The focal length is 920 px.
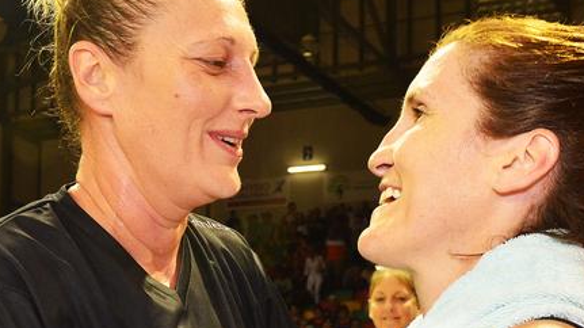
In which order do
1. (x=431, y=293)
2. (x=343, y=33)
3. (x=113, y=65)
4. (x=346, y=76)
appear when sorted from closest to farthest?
(x=431, y=293) → (x=113, y=65) → (x=343, y=33) → (x=346, y=76)

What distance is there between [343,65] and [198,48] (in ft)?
41.4

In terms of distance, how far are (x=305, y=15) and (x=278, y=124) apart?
3749 mm

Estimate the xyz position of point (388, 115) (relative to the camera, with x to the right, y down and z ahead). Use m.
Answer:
(1.62, -0.81, 15.39)

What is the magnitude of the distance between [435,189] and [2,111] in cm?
1768

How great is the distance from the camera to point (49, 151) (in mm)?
18445

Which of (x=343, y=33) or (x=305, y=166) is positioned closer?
(x=343, y=33)

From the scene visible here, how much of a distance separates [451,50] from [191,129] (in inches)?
17.8

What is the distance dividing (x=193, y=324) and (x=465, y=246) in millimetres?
489

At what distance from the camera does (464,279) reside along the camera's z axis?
1.17 meters

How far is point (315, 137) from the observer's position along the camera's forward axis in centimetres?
1653

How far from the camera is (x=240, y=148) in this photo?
5.28 ft

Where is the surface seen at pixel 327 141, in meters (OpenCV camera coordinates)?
(0.63, -0.40, 16.40)

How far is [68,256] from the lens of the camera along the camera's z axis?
1.41m

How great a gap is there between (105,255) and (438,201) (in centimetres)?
55

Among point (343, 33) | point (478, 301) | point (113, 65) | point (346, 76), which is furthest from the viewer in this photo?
point (346, 76)

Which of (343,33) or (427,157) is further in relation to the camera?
(343,33)

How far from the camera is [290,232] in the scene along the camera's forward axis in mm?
15627

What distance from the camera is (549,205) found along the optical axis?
48.3 inches

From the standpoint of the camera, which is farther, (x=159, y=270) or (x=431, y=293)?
(x=159, y=270)

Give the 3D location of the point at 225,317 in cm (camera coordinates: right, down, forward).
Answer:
(-11, 27, 160)

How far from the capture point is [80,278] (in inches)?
55.0

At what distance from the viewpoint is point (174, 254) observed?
1609mm
